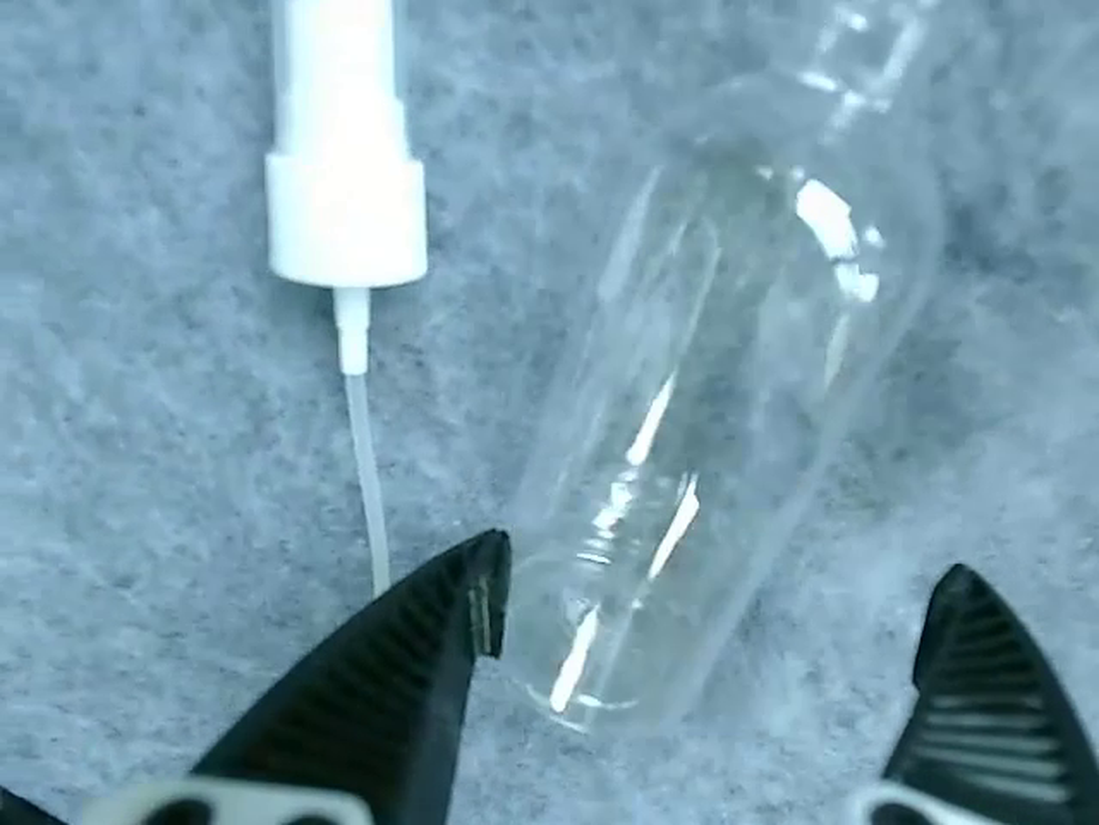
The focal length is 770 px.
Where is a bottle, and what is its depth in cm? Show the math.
Pixel: (765, 279)
Opposite edges: (592, 302), (858, 405)
Apparent size = √((858 − 592)² + (405 − 302)²) = 285 px
Real size ≈ 4.7 cm
Depth = focal length × real size / apparent size = 770 × 4.7 / 285 = 12.7 cm
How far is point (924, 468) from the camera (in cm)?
13.4
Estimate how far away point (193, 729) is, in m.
0.172
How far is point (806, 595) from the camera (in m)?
0.148
